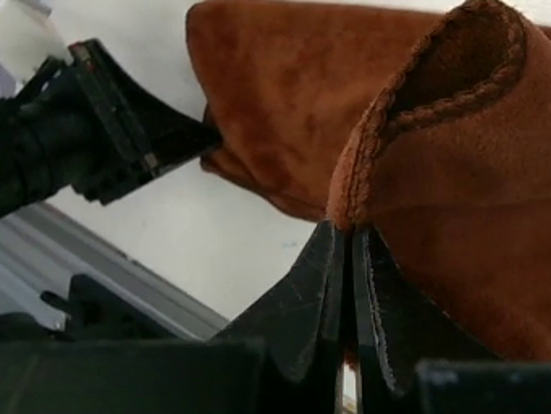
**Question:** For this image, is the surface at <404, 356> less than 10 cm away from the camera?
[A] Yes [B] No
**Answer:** A

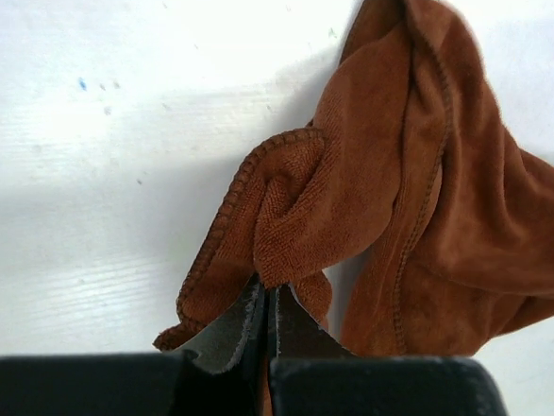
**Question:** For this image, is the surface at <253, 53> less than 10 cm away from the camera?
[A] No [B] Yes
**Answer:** A

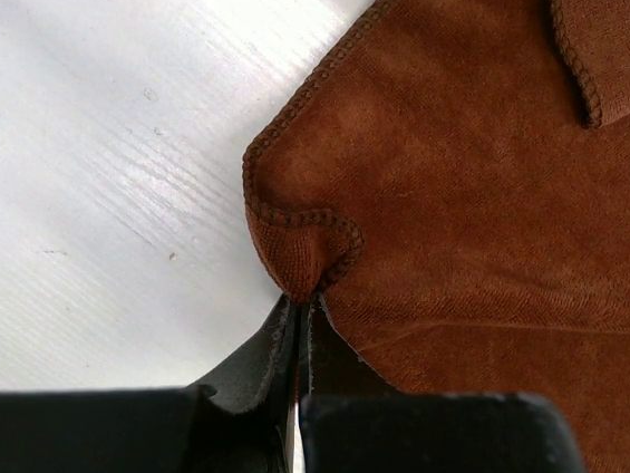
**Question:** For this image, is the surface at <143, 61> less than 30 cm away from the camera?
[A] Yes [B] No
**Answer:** A

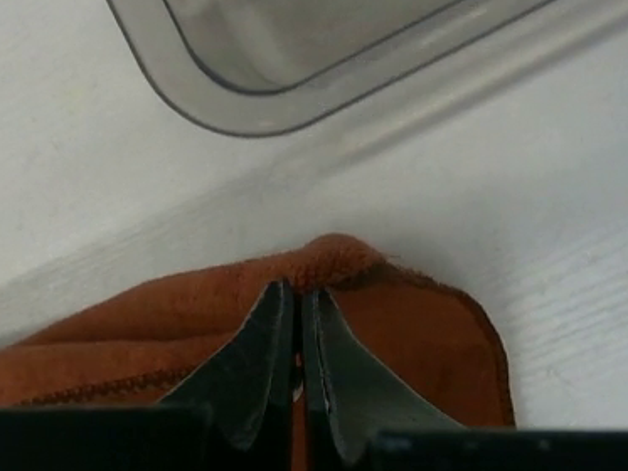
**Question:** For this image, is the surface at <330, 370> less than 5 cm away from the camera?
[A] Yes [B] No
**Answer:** B

